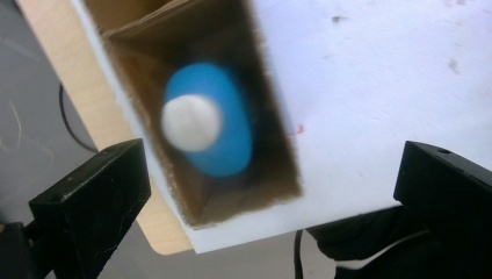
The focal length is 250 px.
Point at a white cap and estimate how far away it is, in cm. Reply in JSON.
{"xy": [192, 115], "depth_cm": 14.7}
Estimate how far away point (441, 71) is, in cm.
29.2
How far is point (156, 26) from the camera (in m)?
0.172
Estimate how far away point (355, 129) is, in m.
0.323
